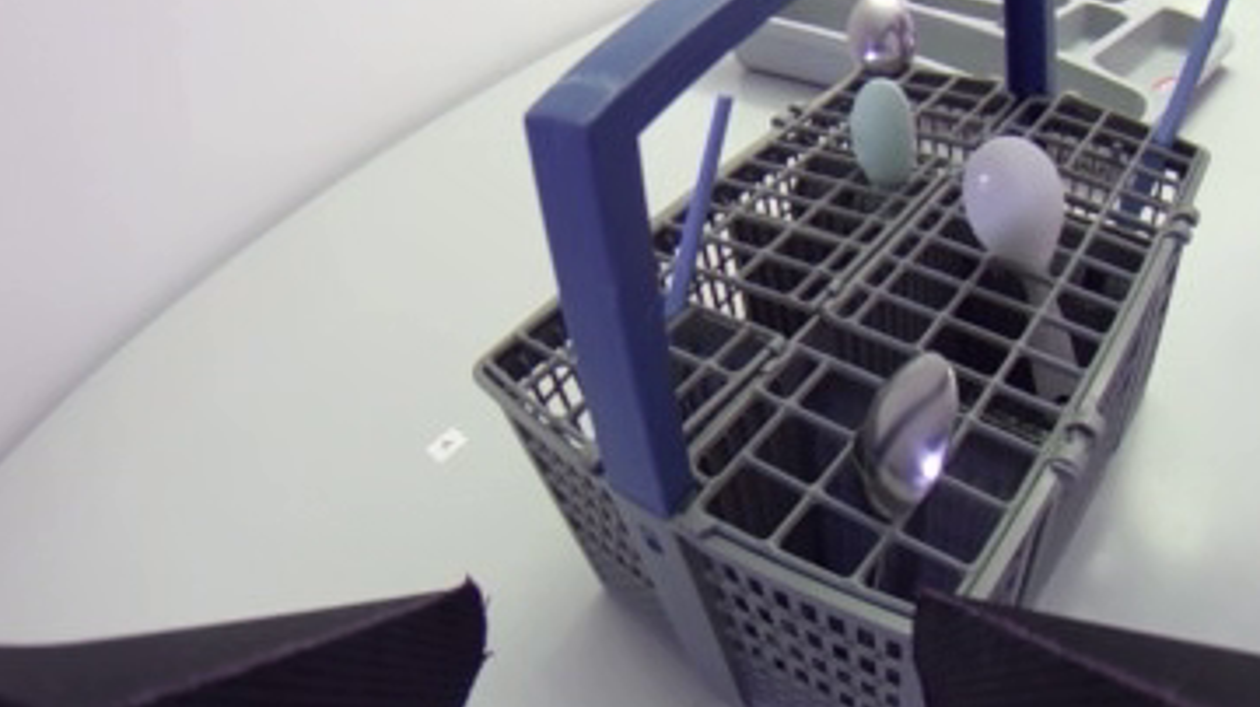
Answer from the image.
To drag the pale green spoon at (880, 127) toward the centre of the photo, which way should it be pulled, left or right?
Answer: Left
Splitting the image down the middle, would the right piece hold less or more of the pale green spoon at (880, 127) than the left piece?
Answer: More
Starting from the centre of the picture, which direction leads toward the white spoon at (1009, 190), right or left?
Answer: Right
Someone sees this photo directly on a screen. Which half, left or right, should they look at to find the polished metal spoon at (915, 418)?
Answer: Right
